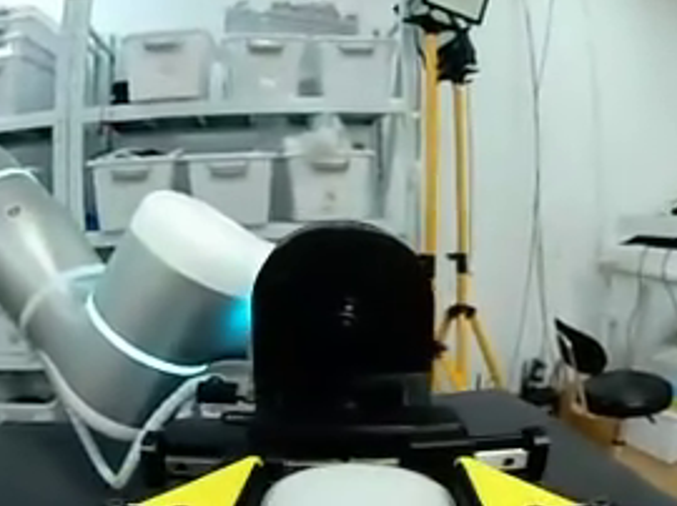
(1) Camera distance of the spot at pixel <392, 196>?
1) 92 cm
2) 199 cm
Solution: 2
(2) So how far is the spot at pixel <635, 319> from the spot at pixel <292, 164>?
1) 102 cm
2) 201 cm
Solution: 2
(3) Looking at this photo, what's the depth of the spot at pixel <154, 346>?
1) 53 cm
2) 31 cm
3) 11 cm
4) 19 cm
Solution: 2
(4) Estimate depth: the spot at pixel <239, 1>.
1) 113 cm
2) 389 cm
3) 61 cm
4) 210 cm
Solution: 4
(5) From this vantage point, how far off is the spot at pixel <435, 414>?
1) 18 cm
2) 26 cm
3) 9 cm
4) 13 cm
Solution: 1
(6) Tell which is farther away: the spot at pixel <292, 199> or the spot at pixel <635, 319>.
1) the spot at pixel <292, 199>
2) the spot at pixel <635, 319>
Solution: 2
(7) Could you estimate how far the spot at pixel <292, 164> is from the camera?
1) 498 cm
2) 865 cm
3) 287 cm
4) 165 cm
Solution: 4
